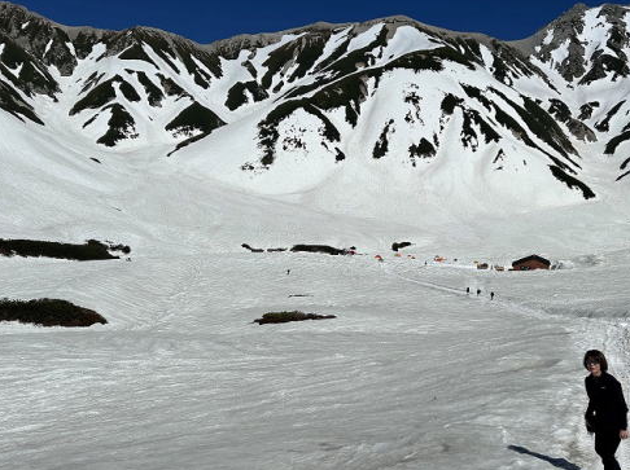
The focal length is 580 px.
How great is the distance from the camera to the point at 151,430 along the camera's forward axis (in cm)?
1414

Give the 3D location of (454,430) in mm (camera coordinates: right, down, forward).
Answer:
(2477, 3478, 10136)

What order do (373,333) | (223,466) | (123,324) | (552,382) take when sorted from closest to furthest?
(223,466)
(552,382)
(373,333)
(123,324)

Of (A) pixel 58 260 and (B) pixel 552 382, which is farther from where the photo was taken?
(A) pixel 58 260

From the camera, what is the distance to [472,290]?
50.7m

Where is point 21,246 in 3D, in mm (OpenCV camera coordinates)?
(-31203, 1276, 63217)

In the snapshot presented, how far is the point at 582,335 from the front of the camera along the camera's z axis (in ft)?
68.3

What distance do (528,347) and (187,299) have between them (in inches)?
1329

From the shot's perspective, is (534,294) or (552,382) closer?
(552,382)

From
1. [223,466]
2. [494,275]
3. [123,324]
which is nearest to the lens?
[223,466]

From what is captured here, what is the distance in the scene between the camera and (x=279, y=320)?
35774mm

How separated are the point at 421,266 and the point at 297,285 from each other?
22.4 metres

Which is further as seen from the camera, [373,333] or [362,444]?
[373,333]

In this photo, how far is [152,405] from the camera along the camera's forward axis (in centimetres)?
1703

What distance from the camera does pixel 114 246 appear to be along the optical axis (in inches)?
3098

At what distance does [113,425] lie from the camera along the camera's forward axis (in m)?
15.1

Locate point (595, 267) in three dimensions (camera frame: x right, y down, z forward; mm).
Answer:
(28178, 3276, 56736)

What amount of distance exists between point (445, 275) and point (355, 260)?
14110 mm

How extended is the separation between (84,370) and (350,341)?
11351 millimetres

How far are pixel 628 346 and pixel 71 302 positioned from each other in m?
33.3

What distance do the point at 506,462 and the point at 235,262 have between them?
6243 centimetres

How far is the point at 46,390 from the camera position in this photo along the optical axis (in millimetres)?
19598

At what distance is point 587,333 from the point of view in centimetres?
2148
